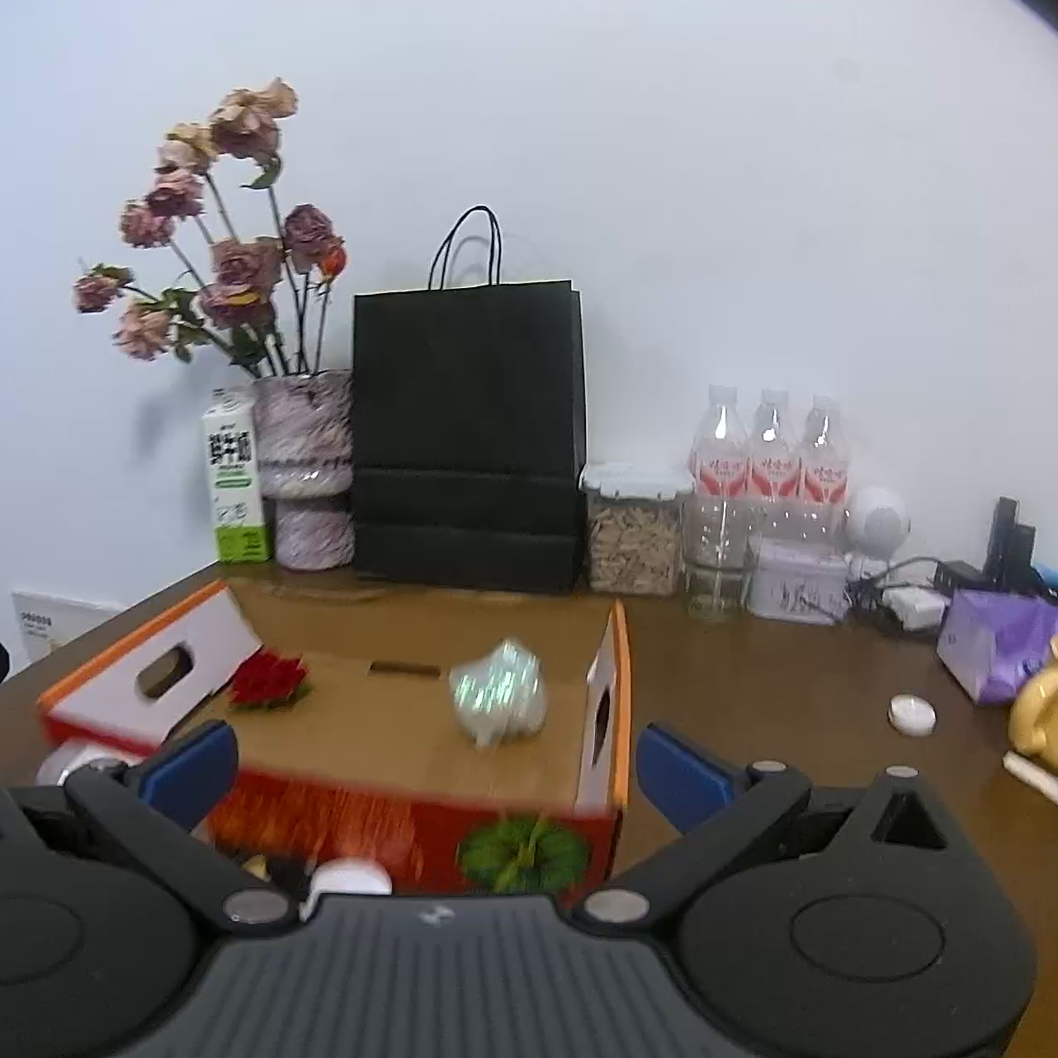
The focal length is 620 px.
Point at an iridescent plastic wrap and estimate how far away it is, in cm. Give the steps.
Location: (500, 698)
Edges: (454, 705), (541, 680)
Size in the image = √((541 - 454)² + (705 - 680)²) = 91 px
Actual size ≈ 5.7 cm
Distance = focal length × actual size / size in the image = 620 × 5.7 / 91 = 38.8 cm
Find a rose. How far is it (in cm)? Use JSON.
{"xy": [142, 236], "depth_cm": 58.2}
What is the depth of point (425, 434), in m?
0.656
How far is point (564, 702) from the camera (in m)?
0.440
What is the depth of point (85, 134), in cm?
76.8
